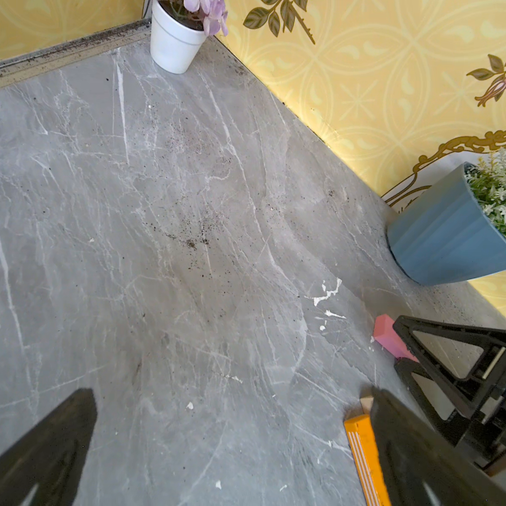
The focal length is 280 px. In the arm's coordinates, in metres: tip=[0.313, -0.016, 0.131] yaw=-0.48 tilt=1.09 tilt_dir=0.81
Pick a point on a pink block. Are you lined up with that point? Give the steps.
Pink block: pixel (383, 334)
Where the gripper would land, going straight down: (140, 417)
Error right in the picture ≈ 0.255 m
Error up in the picture ≈ 0.078 m
Picture right, in the arm's axes = (cos(yaw), sin(yaw)) = (cos(-0.48), sin(-0.48)) = (0.887, -0.462)
Picture up, in the arm's axes = (-sin(yaw), cos(yaw)) = (0.462, 0.887)
Move = error right · picture right + error up · picture up = 0.255 · (0.887, -0.462) + 0.078 · (0.462, 0.887) = (0.262, -0.049) m
Target = tip + move = (0.313, -0.016) + (0.262, -0.049) = (0.575, -0.065) m
Length of the move = √(0.262² + (-0.049)²) = 0.267 m
Lined up (within 0.02 m)? 0.267 ≥ 0.02, so no
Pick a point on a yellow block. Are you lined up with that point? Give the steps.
Yellow block: pixel (358, 426)
Where the gripper would land, going straight down: (140, 417)
Error right in the picture ≈ 0.191 m
Error up in the picture ≈ -0.004 m
Picture right, in the arm's axes = (cos(yaw), sin(yaw)) = (cos(-0.48), sin(-0.48)) = (0.887, -0.462)
Picture up, in the arm's axes = (-sin(yaw), cos(yaw)) = (0.462, 0.887)
Move = error right · picture right + error up · picture up = 0.191 · (0.887, -0.462) + (-0.004) · (0.462, 0.887) = (0.168, -0.092) m
Target = tip + move = (0.313, -0.016) + (0.168, -0.092) = (0.481, -0.108) m
Length of the move = √(0.168² + (-0.092)²) = 0.192 m
Lined up (within 0.02 m)? 0.192 ≥ 0.02, so no
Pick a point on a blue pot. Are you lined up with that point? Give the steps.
Blue pot: pixel (448, 245)
Where the gripper would land, going straight down: (140, 417)
Error right in the picture ≈ 0.329 m
Error up in the picture ≈ 0.174 m
Picture right, in the arm's axes = (cos(yaw), sin(yaw)) = (cos(-0.48), sin(-0.48)) = (0.887, -0.462)
Picture up, in the arm's axes = (-sin(yaw), cos(yaw)) = (0.462, 0.887)
Move = error right · picture right + error up · picture up = 0.329 · (0.887, -0.462) + 0.174 · (0.462, 0.887) = (0.372, 0.002) m
Target = tip + move = (0.313, -0.016) + (0.372, 0.002) = (0.685, -0.014) m
Length of the move = √(0.372² + 0.002²) = 0.372 m
Lined up (within 0.02 m)? 0.372 ≥ 0.02, so no
